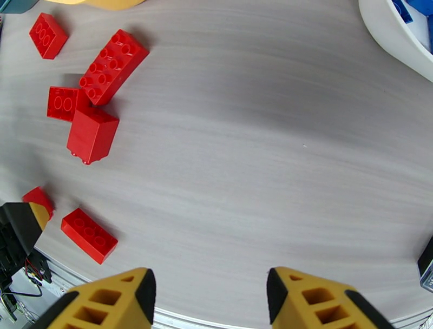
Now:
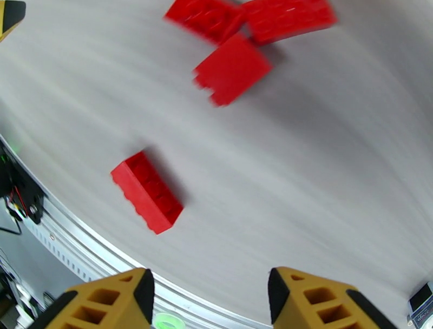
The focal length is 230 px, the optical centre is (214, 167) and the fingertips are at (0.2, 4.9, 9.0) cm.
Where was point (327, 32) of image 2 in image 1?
[149, 59]
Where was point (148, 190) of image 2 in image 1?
[83, 234]
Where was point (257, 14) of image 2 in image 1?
[86, 86]
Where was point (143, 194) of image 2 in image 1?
[80, 237]
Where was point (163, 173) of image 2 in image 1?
[96, 220]
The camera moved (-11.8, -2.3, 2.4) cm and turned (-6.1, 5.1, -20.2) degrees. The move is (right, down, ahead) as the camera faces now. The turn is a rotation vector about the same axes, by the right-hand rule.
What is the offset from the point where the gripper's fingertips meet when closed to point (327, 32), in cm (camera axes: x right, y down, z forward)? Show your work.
Same point in image 1: (149, 59)
Lens distortion: too large to triangulate
Depth by eye ≈ 13.3 cm
Right of the camera ≈ 8.6 cm
Down from the camera ≈ -10.3 cm
Offset = (right, down, depth) - fingertips = (8.6, -10.3, 13.3) - (0.2, 4.9, 9.0) = (8.4, -15.2, 4.3) cm
Would closing now pinch that exact spot? no
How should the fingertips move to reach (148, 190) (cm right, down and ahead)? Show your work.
Same point in image 1: (83, 234)
Lens distortion: too large to triangulate
Depth by eye ≈ 17.0 cm
Right of the camera ≈ -5.1 cm
Down from the camera ≈ 1.8 cm
Offset = (right, down, depth) - fingertips = (-5.1, 1.8, 17.0) - (0.2, 4.9, 9.0) = (-5.3, -3.1, 8.0) cm
Would closing now pinch that exact spot? no
